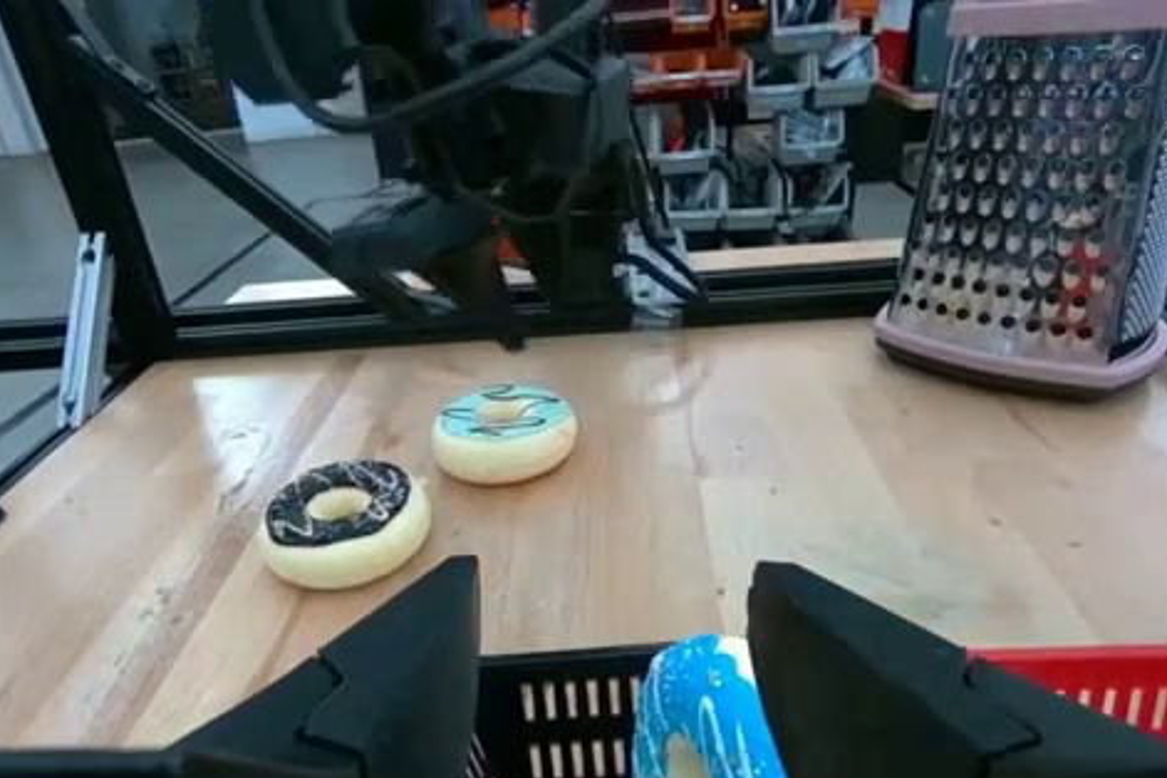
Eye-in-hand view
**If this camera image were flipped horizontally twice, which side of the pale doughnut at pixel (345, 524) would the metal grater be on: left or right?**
Right

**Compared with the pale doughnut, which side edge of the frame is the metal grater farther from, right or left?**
Left

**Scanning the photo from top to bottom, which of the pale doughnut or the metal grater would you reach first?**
The metal grater

